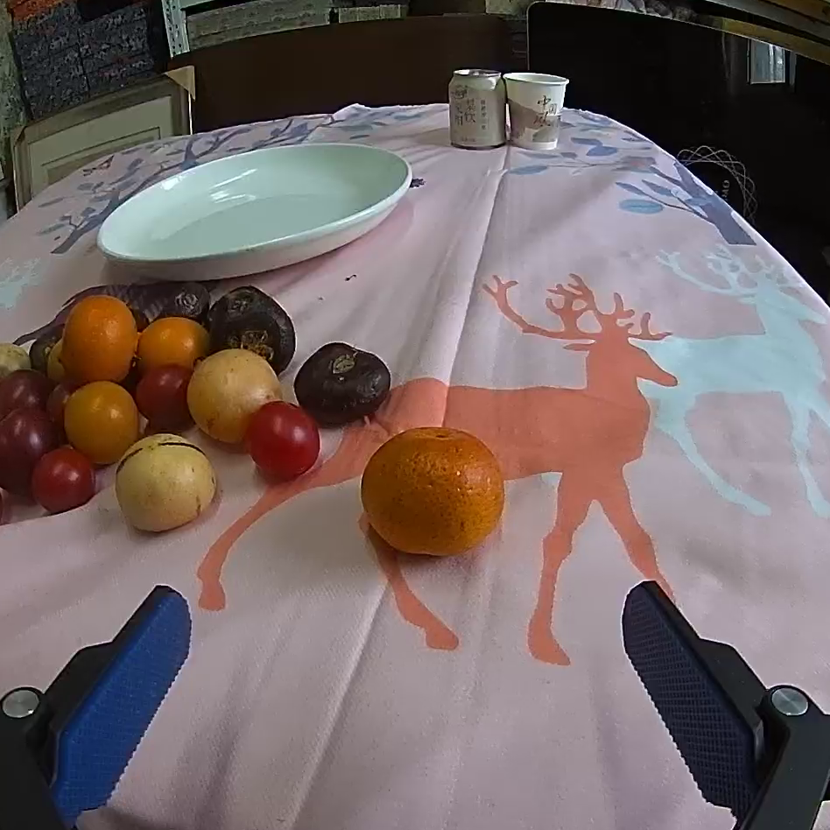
Query: Compared to 2 cm, is the pale yellow round fruit @ (x=228, y=383) wider?
Result: yes
Query: how far apart the dark brown fruit @ (x=341, y=383) and the white plate @ (x=263, y=210)
No need to be exact. Use a full sentence.
Result: Measured point to point, the dark brown fruit @ (x=341, y=383) and the white plate @ (x=263, y=210) are 28 cm apart.
